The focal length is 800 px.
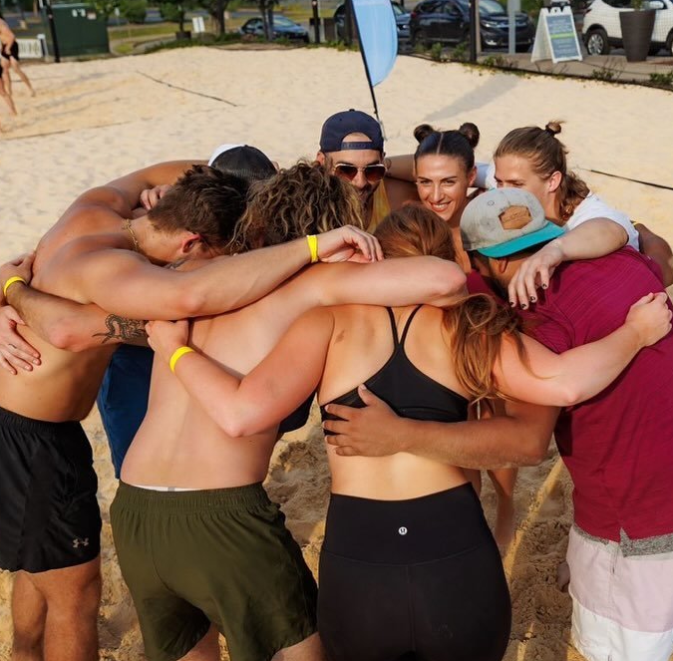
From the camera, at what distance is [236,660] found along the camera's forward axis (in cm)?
196

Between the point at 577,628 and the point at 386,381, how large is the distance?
38.0 inches

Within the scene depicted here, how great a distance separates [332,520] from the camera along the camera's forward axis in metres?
1.82

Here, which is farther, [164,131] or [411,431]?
[164,131]

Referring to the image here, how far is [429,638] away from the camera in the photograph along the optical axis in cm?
171

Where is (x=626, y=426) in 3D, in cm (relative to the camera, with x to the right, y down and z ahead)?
(69, 23, 187)

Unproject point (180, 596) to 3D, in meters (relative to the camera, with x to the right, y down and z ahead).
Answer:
(-0.39, 0.66, 2.05)

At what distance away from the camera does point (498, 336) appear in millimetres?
1669

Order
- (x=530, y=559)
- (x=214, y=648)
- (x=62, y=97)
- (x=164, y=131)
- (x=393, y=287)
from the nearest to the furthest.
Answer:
(x=393, y=287)
(x=214, y=648)
(x=530, y=559)
(x=164, y=131)
(x=62, y=97)

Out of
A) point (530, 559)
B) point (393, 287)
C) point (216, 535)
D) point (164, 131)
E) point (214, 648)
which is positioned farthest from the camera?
point (164, 131)

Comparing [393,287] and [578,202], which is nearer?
[393,287]

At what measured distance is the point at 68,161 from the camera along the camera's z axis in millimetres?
9346

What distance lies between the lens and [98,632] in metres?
2.86

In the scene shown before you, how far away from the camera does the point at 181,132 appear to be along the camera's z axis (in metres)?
10.7

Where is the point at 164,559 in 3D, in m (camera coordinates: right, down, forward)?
(-0.41, 0.55, 1.96)

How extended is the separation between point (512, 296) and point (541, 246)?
250mm

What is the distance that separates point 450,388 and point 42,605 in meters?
1.78

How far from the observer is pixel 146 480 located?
6.59 ft

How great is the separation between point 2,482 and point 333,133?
5.74 feet

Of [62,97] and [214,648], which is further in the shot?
[62,97]

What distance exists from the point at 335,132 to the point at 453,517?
1892 mm

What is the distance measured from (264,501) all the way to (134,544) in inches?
13.0

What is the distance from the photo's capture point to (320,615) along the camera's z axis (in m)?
1.83
